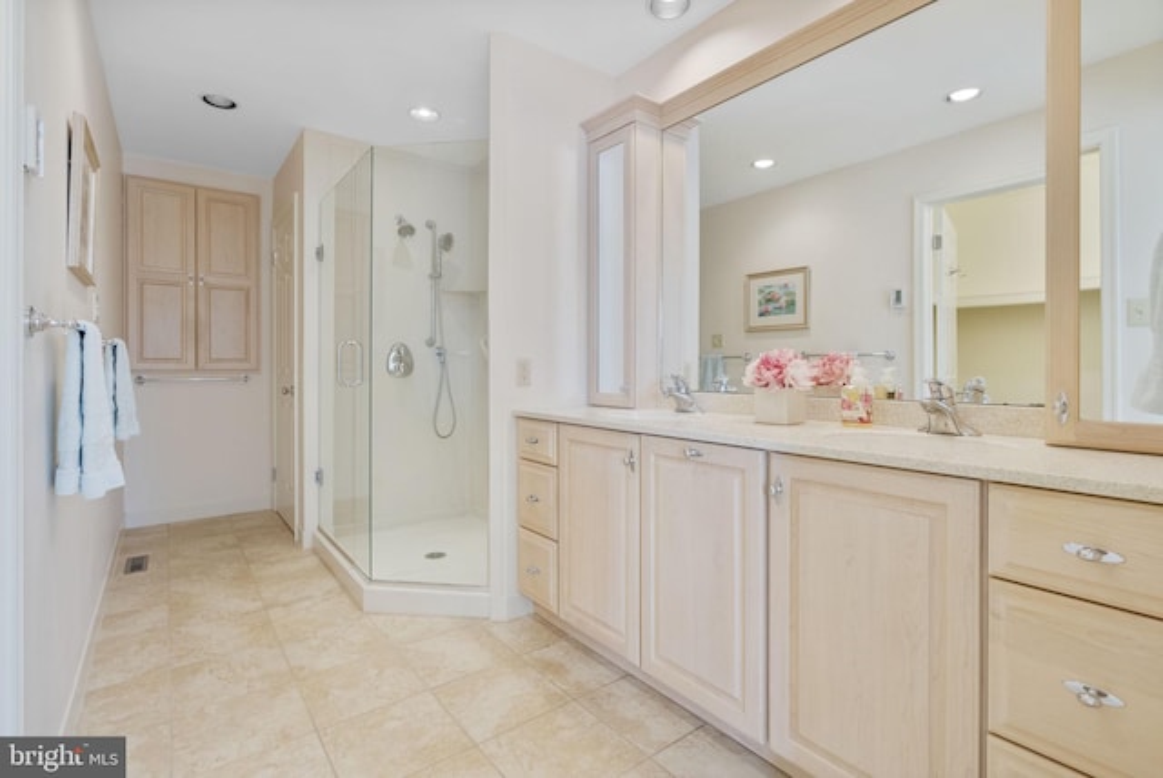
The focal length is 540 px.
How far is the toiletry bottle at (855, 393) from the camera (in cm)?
172.4
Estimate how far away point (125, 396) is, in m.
1.940
